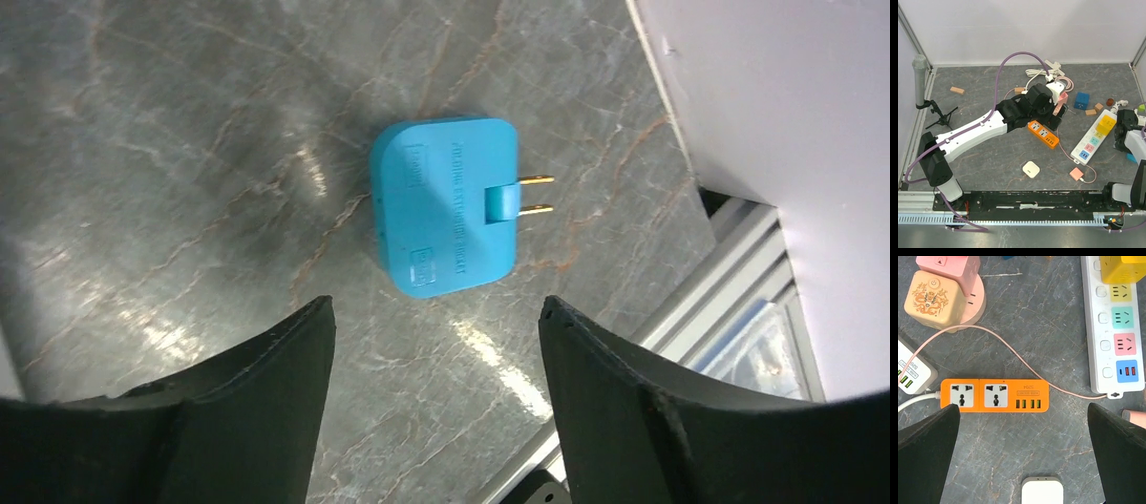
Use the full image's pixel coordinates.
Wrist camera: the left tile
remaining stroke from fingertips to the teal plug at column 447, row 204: 3.6 centimeters
